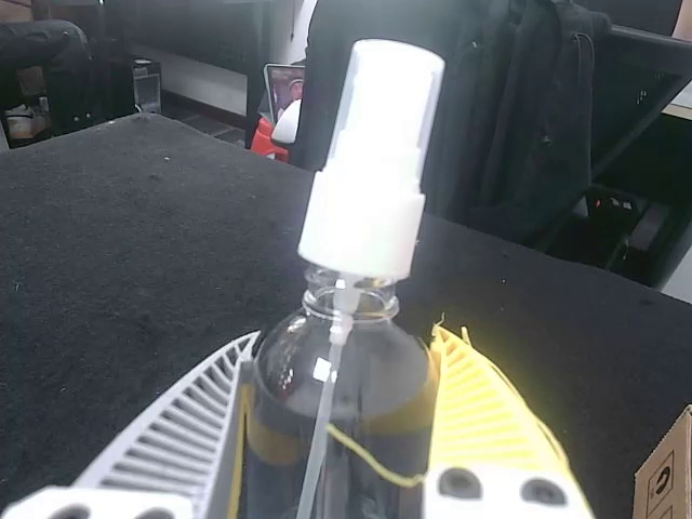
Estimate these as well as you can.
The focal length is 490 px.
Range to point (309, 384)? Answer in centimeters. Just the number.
10.0

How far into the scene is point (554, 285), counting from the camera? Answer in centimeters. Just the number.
43.9

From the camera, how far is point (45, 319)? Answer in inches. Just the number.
12.5

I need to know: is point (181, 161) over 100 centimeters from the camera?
nope

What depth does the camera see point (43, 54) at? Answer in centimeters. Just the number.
171.4

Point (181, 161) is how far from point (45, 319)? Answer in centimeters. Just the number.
25.5

